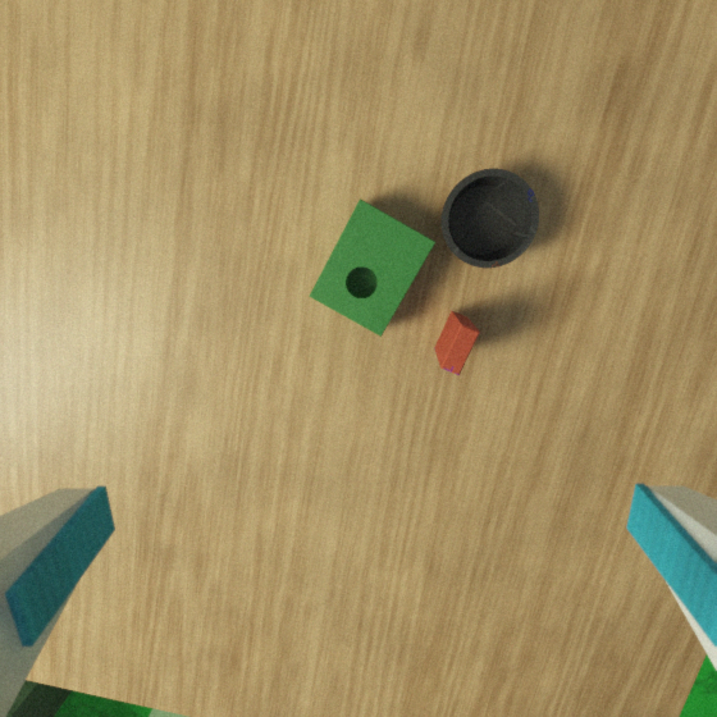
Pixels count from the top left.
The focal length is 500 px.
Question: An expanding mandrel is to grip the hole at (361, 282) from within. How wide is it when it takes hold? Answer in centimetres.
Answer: 2.0

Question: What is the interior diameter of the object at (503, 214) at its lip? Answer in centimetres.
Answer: 4.9

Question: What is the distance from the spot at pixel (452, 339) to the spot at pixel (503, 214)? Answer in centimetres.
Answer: 9.3

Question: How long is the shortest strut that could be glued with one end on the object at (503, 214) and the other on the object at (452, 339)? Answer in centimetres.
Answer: 3.2

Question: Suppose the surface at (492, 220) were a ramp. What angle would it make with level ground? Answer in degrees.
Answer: 0

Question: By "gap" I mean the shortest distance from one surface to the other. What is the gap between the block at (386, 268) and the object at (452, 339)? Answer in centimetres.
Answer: 3.4

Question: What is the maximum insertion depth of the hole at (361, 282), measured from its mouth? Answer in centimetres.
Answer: 1.7

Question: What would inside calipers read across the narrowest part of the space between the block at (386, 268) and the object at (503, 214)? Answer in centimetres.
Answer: 0.6

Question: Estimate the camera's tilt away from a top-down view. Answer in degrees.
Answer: 15

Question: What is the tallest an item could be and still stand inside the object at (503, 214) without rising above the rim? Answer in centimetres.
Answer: 2.4

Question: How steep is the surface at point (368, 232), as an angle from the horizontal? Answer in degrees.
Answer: 0

